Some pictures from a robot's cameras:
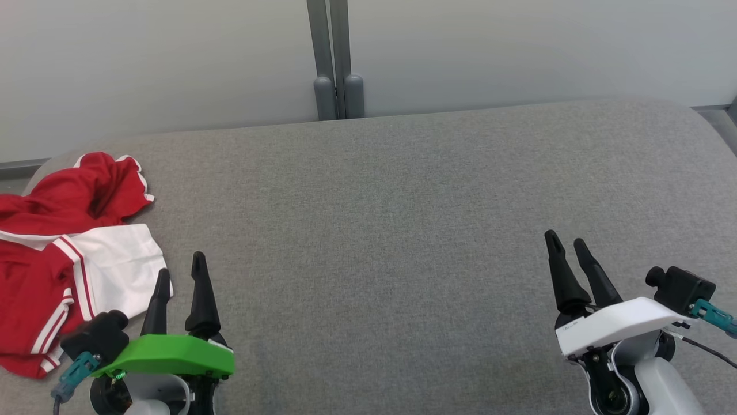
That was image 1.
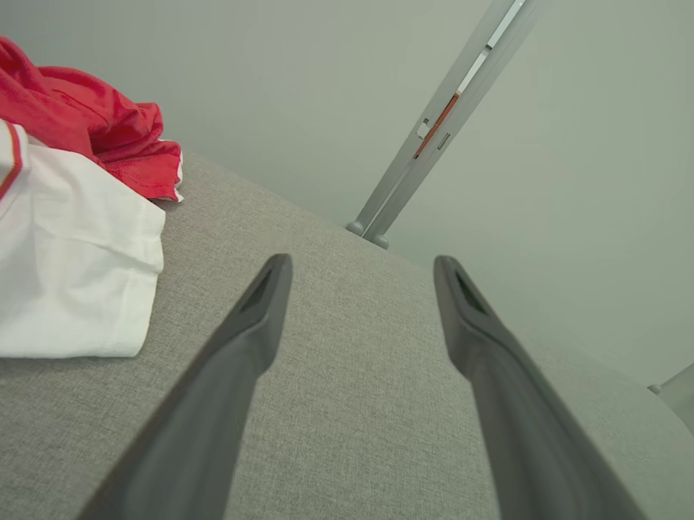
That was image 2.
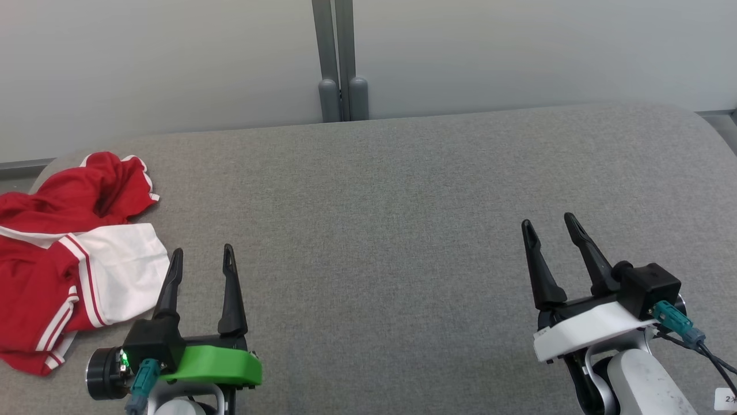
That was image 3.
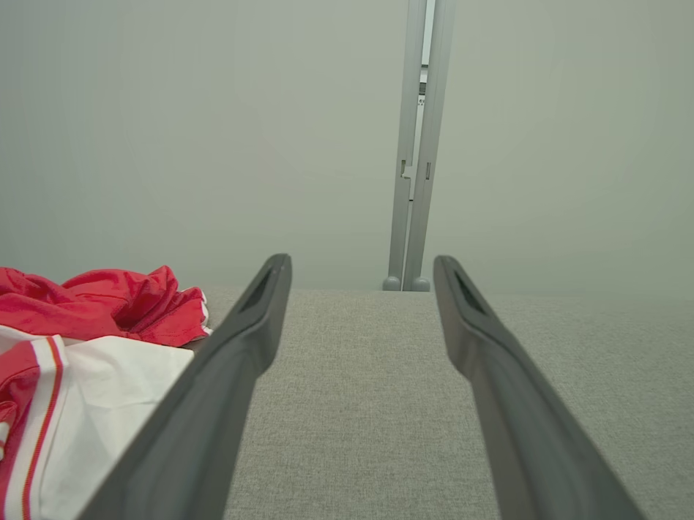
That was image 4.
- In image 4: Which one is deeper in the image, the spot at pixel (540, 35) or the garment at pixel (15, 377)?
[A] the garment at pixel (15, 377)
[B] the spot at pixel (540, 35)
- [B]
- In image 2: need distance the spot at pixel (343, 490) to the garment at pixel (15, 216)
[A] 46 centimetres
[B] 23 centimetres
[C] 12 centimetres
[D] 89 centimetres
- [B]
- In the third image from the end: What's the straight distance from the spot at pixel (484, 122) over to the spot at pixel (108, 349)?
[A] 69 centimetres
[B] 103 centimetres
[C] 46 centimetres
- [A]
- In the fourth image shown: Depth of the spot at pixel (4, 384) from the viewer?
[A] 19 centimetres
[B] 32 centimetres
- [A]
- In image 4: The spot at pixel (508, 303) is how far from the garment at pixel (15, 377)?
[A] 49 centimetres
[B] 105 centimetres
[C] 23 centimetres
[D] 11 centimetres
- [A]
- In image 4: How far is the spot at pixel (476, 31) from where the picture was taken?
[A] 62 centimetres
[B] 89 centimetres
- [A]
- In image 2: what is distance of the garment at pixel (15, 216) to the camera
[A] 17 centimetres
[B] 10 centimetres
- [A]
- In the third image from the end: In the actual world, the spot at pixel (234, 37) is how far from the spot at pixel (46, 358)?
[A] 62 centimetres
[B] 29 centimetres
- [A]
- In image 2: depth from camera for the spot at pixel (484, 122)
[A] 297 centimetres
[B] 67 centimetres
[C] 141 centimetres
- [B]
